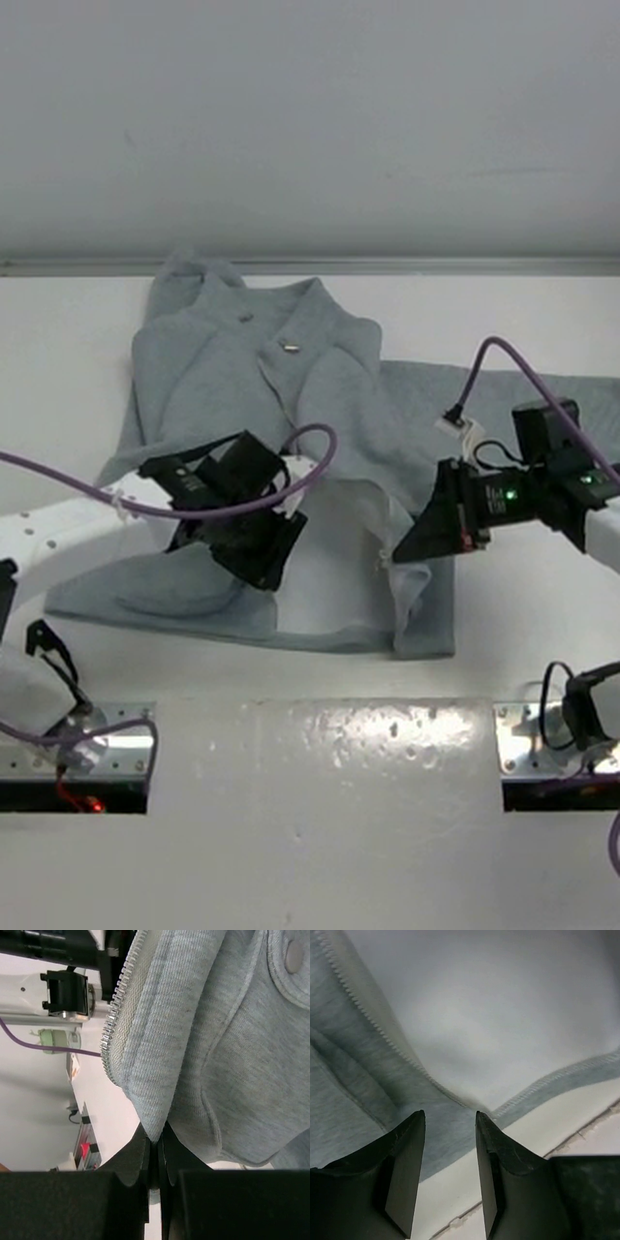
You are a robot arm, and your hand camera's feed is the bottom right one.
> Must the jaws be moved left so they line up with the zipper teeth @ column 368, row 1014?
Yes
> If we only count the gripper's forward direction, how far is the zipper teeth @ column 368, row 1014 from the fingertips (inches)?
1.9
